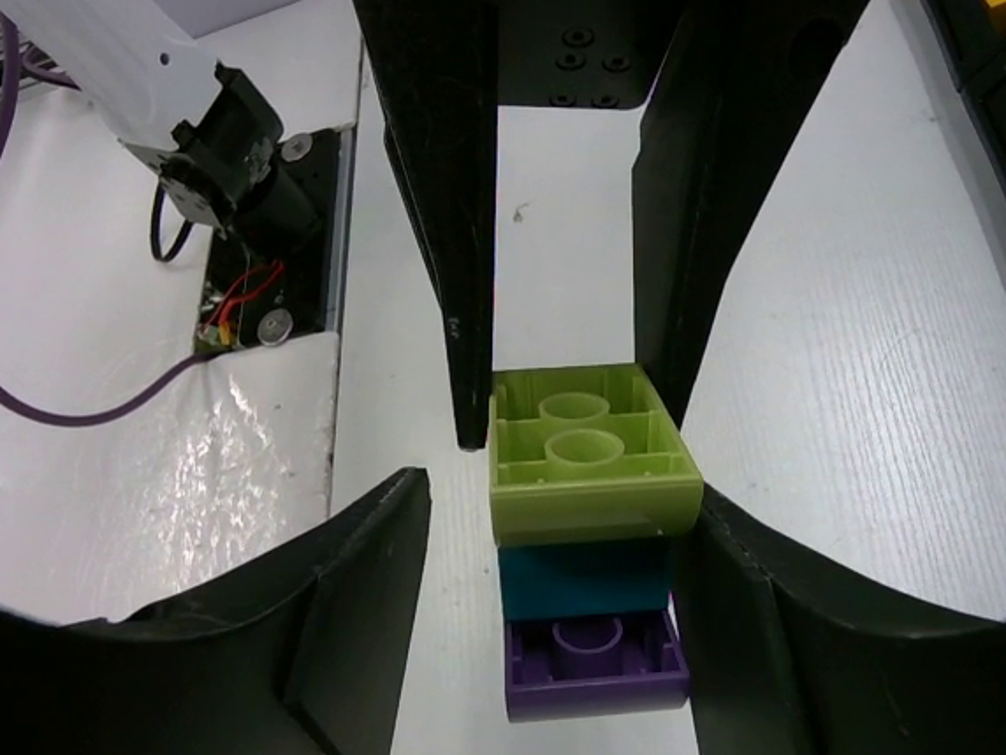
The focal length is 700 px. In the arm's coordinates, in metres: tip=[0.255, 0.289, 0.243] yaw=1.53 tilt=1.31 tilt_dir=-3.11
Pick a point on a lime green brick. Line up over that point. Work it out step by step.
Lime green brick: pixel (590, 458)
Going straight down, the gripper lands at: (543, 483)
Gap right in the image ≈ 0.016 m
Gap up in the image ≈ -0.006 m, after correcting for the viewing angle (in raw pixels, the point is above the landing spot)
Image right, in the arm's axes = (cos(yaw), sin(yaw)) = (cos(1.53), sin(1.53)) = (0.041, 0.999)
Image up, in the arm's axes = (-sin(yaw), cos(yaw)) = (-0.999, 0.041)
Move = gap right × image right + gap up × image up = 0.016 × (0.041, 0.999) + (-0.006) × (-0.999, 0.041) = (0.007, 0.016) m
Goal = tip + move = (0.255, 0.289) + (0.007, 0.016) = (0.262, 0.305) m
Distance to move = √(0.007² + 0.016²) = 0.017 m
Lined up before the move (within 0.02 m)? 0.017 < 0.02, so yes
